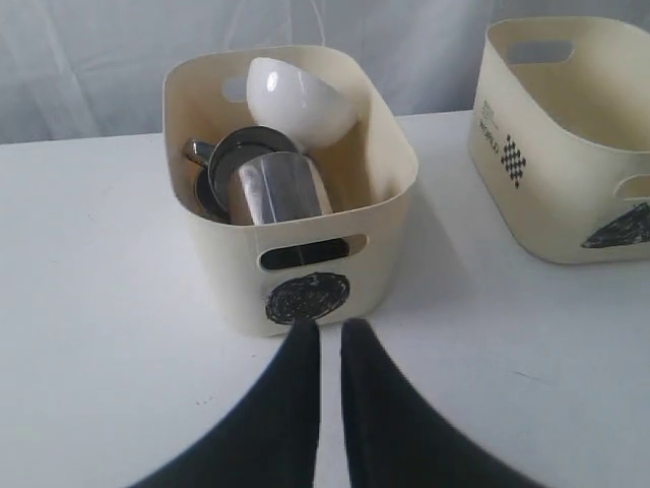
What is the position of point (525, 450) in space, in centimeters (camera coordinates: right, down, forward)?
(14.4, 16.3, 35.9)

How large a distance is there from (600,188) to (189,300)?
36.1 centimetres

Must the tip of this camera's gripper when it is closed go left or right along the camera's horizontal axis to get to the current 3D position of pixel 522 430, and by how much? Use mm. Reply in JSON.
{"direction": "right", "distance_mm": 144}

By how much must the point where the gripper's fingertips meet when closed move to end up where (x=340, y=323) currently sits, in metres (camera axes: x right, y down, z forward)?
(0.014, 0.057, 0.316)

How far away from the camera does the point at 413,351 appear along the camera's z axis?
1.374 ft

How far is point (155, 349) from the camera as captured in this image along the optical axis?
1.376ft

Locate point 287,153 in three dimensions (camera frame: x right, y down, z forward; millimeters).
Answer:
(-29, -56, 408)

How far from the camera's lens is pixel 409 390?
8.5 centimetres

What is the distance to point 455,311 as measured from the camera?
0.451 metres

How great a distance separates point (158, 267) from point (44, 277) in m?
0.105

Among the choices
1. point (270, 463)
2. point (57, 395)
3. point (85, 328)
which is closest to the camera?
point (270, 463)

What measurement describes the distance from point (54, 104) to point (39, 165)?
0.302ft

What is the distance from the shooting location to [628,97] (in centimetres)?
53.9

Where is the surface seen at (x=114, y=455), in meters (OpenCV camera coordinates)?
(-0.146, 0.164, 0.353)

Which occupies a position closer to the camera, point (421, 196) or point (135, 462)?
point (135, 462)

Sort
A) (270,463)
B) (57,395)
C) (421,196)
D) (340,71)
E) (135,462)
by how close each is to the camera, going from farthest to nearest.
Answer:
1. (421,196)
2. (340,71)
3. (57,395)
4. (135,462)
5. (270,463)

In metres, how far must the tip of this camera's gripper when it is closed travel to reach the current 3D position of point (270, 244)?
0.211

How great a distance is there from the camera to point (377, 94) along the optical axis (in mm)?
430

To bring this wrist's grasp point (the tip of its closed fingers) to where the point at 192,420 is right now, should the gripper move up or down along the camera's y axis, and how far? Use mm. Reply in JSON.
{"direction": "down", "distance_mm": 115}

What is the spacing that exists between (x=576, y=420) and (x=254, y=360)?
0.820 ft

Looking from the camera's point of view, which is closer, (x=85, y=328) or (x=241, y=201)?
(x=241, y=201)

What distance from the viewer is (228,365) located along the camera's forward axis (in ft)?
1.337

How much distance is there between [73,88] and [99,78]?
37mm

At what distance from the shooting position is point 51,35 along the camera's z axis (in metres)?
0.595

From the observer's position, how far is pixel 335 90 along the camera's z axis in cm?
47.9

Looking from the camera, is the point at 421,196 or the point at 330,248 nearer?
the point at 330,248

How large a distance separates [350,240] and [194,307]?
0.580 feet
